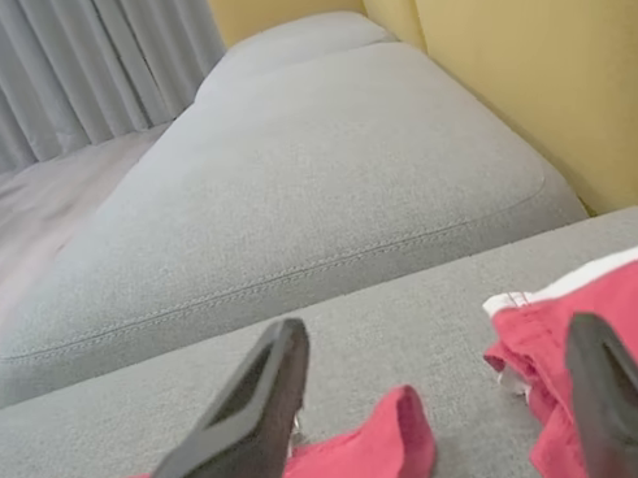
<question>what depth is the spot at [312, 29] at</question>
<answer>2122 millimeters</answer>
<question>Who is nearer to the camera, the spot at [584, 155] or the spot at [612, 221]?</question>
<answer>the spot at [612, 221]</answer>
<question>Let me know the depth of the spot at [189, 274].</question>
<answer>569 millimeters</answer>
